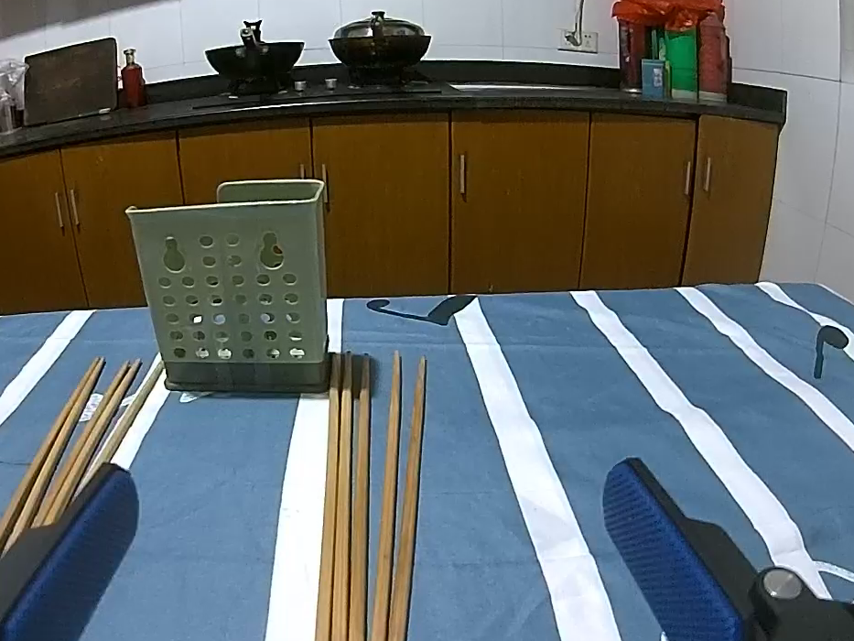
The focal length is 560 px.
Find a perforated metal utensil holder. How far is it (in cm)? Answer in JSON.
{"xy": [232, 271], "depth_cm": 37.2}
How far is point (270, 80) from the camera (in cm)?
161.5
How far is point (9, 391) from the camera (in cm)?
40.8
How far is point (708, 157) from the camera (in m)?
1.520
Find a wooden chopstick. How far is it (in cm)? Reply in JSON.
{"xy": [415, 436], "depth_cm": 35.3}
